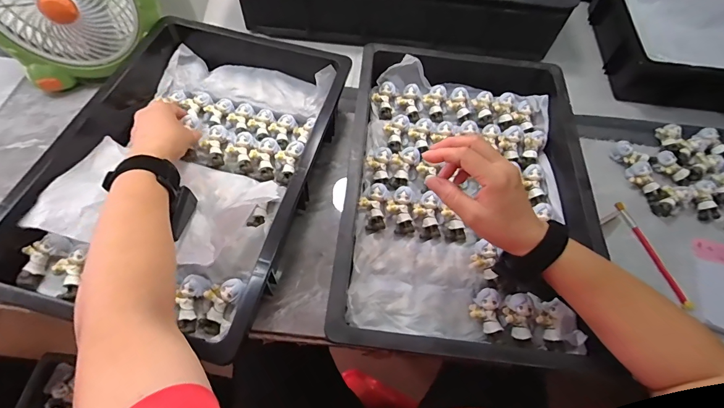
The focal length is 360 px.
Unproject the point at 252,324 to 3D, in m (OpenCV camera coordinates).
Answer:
(-0.133, 0.146, 0.438)

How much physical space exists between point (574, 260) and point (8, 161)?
2.506ft

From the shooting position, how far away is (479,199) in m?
0.346

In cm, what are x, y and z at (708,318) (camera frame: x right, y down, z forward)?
(42.6, 14.0, 44.2)

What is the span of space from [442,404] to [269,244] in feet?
1.129

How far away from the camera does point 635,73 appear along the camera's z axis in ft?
1.842

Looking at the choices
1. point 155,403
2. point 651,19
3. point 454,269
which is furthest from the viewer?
point 651,19

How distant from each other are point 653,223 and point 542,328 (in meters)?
0.247

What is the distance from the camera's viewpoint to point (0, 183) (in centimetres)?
51.7

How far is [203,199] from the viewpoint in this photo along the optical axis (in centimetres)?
45.2

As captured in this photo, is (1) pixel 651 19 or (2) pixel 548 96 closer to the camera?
(2) pixel 548 96

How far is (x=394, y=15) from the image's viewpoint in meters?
0.632

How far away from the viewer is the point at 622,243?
1.658ft

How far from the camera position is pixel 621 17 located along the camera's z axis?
1.926 feet

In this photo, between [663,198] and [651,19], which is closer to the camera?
[663,198]

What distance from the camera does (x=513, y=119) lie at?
552mm

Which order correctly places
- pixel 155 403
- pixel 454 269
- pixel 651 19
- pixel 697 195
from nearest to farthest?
pixel 155 403 → pixel 454 269 → pixel 697 195 → pixel 651 19

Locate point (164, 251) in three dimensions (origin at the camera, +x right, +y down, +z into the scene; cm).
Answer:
(-17.7, 4.2, 32.2)

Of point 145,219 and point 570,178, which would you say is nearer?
point 145,219

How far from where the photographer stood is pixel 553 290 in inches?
14.22

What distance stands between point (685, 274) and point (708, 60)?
0.400 meters

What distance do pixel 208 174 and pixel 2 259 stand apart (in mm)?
244

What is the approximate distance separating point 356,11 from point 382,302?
1.591 ft
